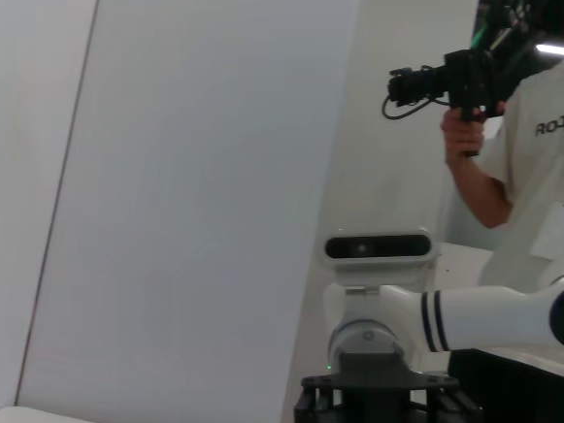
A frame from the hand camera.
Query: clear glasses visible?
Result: No
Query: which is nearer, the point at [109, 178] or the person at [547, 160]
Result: The point at [109, 178]
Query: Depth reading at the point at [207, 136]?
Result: 34.2 inches
